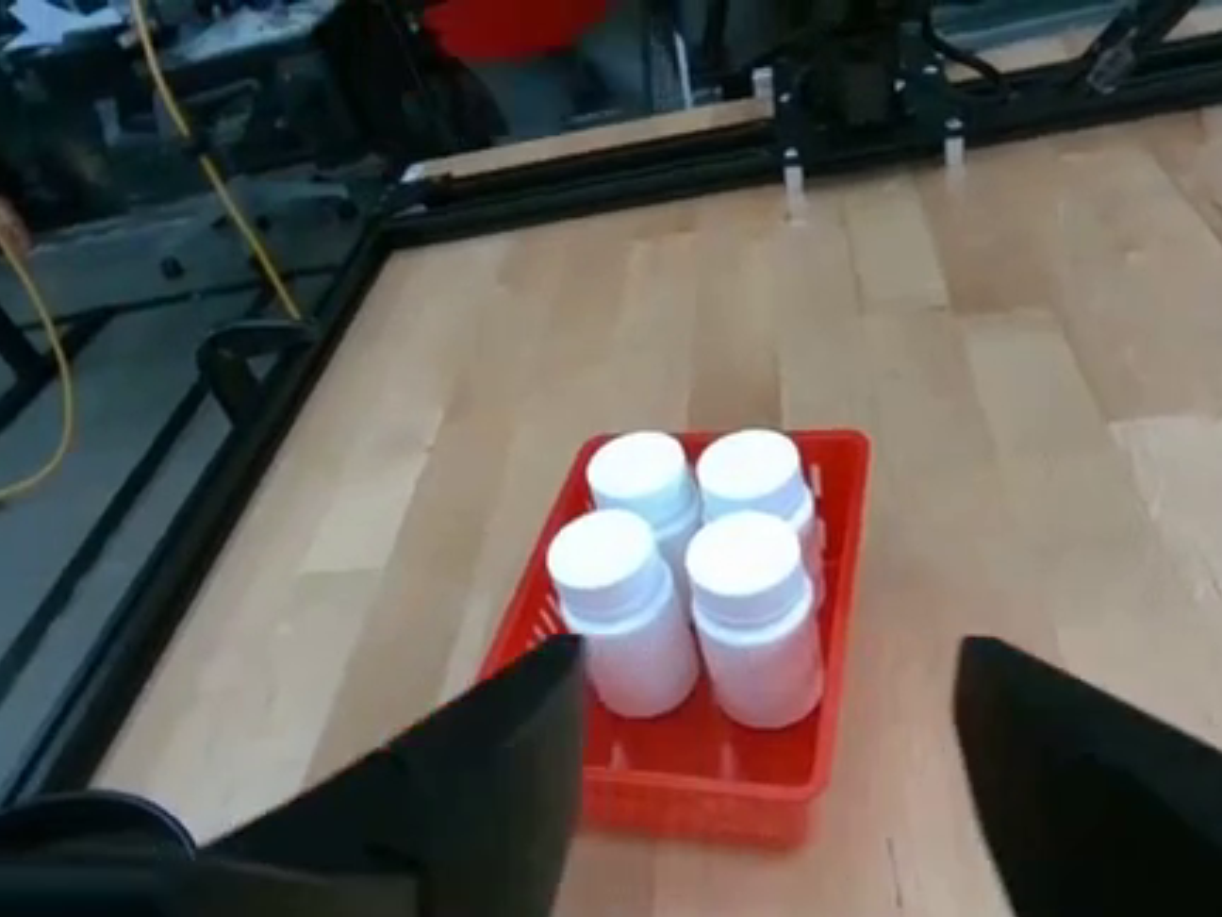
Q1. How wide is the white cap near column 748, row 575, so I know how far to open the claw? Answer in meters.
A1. 0.035 m

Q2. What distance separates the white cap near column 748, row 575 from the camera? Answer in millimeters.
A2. 284 mm

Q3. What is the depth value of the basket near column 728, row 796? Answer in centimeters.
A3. 25.8 cm

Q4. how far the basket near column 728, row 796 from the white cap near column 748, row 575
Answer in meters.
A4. 0.067 m

